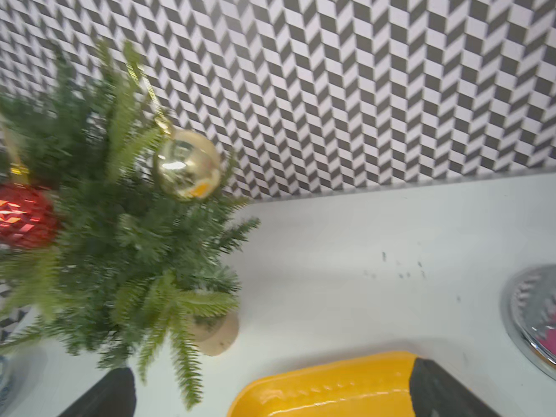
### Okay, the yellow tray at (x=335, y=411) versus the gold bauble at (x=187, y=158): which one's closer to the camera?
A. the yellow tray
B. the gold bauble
B

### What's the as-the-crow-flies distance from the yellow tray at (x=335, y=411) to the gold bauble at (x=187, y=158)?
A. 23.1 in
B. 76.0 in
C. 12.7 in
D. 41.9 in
C

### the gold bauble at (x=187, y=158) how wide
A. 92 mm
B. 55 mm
B

